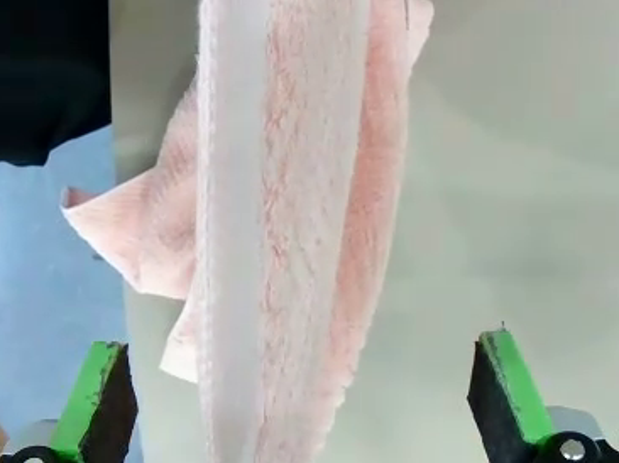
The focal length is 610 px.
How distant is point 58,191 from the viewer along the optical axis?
171.8 centimetres

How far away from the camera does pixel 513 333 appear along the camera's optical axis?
0.518m

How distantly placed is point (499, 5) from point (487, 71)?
53mm

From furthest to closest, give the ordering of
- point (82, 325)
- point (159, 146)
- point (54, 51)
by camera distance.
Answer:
point (82, 325)
point (159, 146)
point (54, 51)

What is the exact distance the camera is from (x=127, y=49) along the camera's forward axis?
54.0 cm

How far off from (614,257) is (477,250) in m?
0.119

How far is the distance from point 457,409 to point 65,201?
1.419 feet

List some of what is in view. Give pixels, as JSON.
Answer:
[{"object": "towel", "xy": [283, 105]}]

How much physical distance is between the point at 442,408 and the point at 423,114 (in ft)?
0.915

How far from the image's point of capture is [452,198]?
0.497m

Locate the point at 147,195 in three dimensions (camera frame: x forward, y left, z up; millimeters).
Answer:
(581, 157, 34)

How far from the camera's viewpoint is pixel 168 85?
53.9 centimetres

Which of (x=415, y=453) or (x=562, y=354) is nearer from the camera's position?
(x=562, y=354)

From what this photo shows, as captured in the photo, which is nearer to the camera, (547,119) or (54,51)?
(547,119)

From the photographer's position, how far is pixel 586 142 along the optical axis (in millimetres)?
449

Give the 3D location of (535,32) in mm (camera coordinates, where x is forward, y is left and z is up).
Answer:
(434, -175, 151)

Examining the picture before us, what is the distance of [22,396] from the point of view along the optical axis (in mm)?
2090

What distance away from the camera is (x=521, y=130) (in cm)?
46.2
